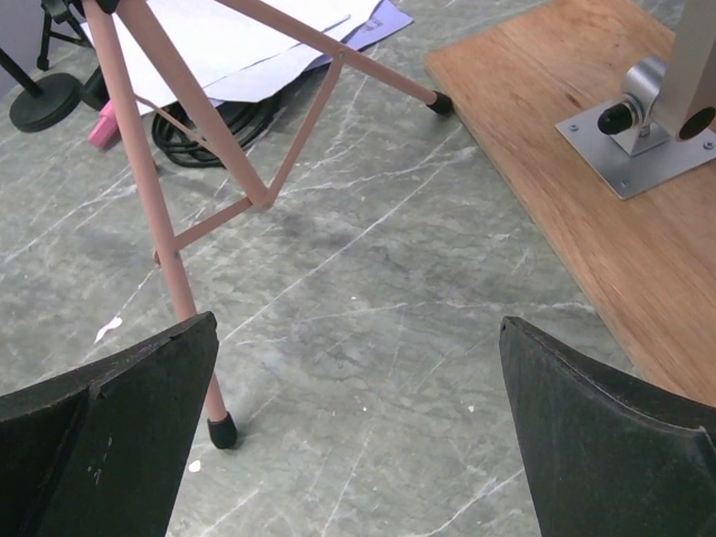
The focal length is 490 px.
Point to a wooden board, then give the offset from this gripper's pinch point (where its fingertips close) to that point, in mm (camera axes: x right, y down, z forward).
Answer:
[696,246], offset (252, -34, 199)

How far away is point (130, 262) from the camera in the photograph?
0.512 metres

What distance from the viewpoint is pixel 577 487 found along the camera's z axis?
0.295 ft

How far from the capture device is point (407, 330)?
390 millimetres

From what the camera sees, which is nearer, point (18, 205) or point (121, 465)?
point (121, 465)

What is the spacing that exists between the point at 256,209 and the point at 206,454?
23.9cm

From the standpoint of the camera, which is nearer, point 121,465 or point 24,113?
point 121,465

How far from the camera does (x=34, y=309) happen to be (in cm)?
51.5

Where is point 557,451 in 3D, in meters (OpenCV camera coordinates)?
(0.042, 0.038, 0.100)

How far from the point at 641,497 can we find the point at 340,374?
0.327m

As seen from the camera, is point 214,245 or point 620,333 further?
point 214,245

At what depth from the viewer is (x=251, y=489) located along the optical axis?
0.360 meters

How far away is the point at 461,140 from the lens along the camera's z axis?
18.79 inches

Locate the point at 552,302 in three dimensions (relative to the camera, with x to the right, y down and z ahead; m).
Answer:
(0.150, 0.026, 0.370)

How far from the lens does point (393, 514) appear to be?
0.326 m

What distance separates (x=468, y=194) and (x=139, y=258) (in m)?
0.341

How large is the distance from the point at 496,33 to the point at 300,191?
10.96 inches

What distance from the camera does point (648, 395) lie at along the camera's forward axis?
0.083 metres
